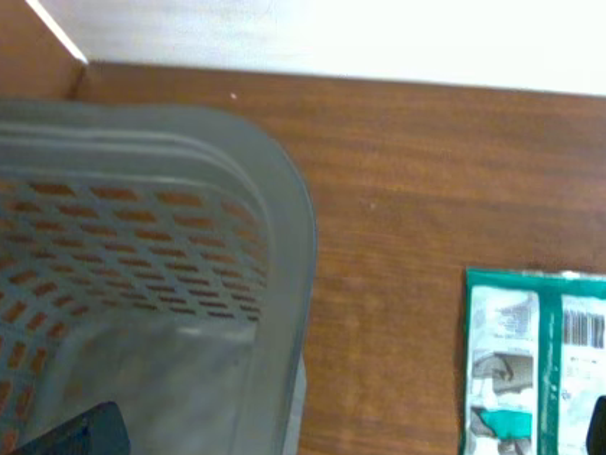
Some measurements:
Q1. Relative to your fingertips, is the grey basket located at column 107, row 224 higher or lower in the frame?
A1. higher

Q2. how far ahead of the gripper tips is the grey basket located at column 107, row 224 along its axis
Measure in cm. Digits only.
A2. 18

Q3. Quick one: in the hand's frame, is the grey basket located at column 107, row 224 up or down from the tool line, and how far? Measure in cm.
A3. 3 down

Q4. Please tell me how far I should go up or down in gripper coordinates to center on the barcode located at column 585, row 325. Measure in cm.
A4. 16 down

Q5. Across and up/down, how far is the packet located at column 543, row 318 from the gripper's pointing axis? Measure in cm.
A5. 17 right; 16 down

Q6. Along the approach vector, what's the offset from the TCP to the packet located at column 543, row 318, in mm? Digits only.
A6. 287

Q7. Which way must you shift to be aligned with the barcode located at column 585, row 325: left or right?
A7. right

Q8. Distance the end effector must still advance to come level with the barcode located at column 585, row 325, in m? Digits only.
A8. 0.28

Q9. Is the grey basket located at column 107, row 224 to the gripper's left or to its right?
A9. left

